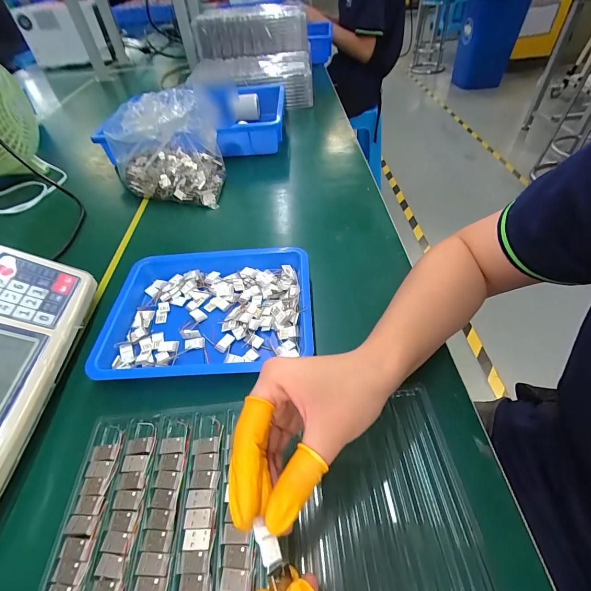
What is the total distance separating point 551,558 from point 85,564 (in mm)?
402

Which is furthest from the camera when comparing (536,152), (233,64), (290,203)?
(536,152)

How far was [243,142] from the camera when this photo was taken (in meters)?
0.627

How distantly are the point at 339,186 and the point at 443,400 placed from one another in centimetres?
38.4

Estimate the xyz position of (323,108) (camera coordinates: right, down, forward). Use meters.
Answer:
(0.068, -0.458, 0.803)

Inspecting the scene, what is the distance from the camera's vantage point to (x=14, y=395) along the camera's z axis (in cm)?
27.9

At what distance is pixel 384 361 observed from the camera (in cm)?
21.5

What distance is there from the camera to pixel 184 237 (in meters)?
0.552

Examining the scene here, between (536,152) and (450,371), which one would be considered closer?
(450,371)

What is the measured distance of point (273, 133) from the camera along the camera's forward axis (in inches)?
23.99

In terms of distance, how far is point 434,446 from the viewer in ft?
0.871

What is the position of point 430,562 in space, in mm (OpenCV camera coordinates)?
(90, 178, 219)

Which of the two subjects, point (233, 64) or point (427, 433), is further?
point (233, 64)

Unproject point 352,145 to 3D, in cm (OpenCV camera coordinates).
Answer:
(11.3, -30.0, 65.5)

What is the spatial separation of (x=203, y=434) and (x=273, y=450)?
0.088 m

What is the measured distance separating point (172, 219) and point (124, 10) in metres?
2.387

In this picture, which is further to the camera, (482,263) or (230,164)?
(230,164)

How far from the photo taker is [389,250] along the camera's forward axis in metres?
0.431

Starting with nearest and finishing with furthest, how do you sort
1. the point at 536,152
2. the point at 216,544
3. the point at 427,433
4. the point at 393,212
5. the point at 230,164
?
the point at 216,544 < the point at 427,433 < the point at 230,164 < the point at 393,212 < the point at 536,152

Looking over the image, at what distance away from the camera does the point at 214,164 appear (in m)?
0.583

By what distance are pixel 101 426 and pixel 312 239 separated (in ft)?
1.049

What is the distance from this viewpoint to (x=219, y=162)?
0.587 metres

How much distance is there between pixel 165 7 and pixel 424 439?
1.827 metres
